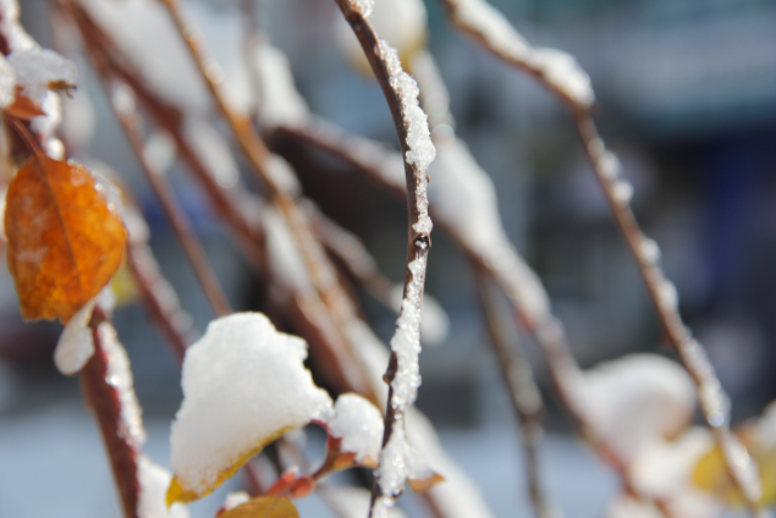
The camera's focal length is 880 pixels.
Query: the out-of-focus branch at pixel (x=671, y=318) further than 20 cm from cam
Result: yep
Query: the point at (x=263, y=411) further than 40 cm from cam
Result: nope
Query: the snow on leaf at pixel (x=238, y=401) further than 9 cm from cam
Result: yep
Query: the point at (x=168, y=121) further than 60 cm from cam
Result: nope
Query: the point at (x=32, y=66) further than 30 cm from cam
Result: nope
Query: the point at (x=11, y=75) further than 9.6 cm from cam
Result: yep
Query: Give the 3D distance separating the out-of-focus branch at pixel (x=671, y=318) and the point at (x=11, y=75).
Result: roughly 20.3 cm
